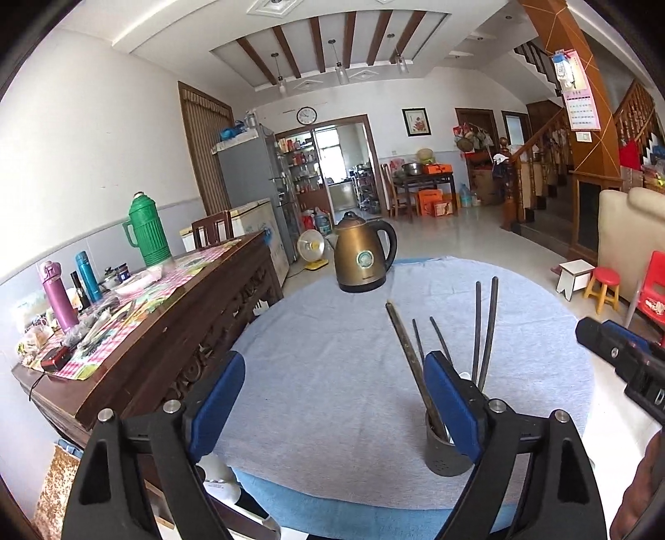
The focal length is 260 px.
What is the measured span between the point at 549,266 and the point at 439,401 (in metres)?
2.49

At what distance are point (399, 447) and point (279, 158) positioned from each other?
415.2 cm

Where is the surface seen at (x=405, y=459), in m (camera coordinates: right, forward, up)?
(0.100, 0.278, -0.236)

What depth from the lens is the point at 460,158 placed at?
13.435 ft

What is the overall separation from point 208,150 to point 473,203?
447.6 centimetres

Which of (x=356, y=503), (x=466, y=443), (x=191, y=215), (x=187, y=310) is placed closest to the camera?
(x=466, y=443)

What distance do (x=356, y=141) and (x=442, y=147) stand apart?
168.1 centimetres

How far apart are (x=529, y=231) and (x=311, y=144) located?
391.7 cm

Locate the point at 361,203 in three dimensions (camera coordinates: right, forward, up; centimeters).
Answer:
(59.6, 490.6, 164.1)

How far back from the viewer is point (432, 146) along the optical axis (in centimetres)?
407.5

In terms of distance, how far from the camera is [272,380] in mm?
491

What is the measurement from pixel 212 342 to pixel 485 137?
5.74 meters

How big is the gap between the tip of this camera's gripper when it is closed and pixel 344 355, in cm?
40.4

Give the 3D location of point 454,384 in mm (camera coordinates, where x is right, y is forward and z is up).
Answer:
(46, 84, -38)

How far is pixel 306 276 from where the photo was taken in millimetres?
2652

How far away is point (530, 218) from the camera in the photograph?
2.40 metres

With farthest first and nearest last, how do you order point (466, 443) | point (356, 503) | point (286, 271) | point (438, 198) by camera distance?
point (438, 198) > point (286, 271) > point (356, 503) > point (466, 443)

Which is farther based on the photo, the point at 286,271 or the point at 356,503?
the point at 286,271

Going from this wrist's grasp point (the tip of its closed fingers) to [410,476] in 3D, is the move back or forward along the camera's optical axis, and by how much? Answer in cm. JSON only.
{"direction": "forward", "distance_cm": 11.9}

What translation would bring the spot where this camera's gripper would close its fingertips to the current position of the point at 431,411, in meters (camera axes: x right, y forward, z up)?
(0.109, 0.109, -0.103)

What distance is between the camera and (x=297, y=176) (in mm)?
4449

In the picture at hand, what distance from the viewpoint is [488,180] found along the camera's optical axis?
387.1 centimetres

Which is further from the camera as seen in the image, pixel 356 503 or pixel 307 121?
pixel 307 121

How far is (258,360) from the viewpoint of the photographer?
0.56 m

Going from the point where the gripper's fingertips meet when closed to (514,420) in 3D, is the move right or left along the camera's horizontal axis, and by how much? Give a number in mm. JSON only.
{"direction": "right", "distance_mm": 60}

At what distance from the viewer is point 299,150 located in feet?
14.10
